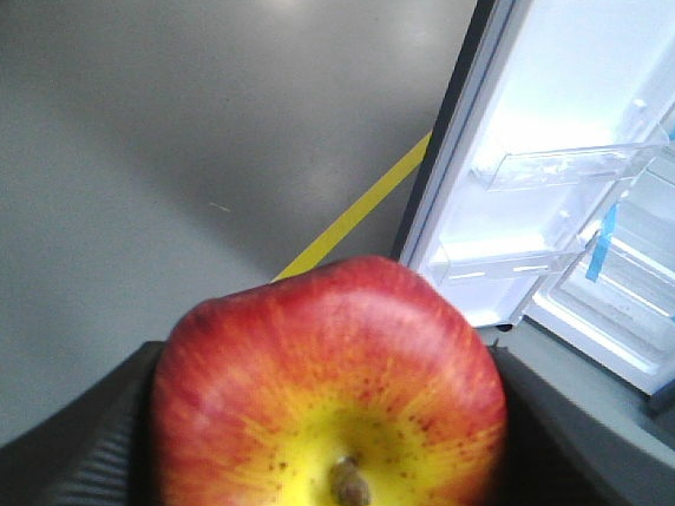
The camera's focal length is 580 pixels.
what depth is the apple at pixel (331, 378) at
0.10 m
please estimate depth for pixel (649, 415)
1.43 m
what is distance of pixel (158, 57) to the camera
2.03 m
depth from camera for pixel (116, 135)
1.78 m
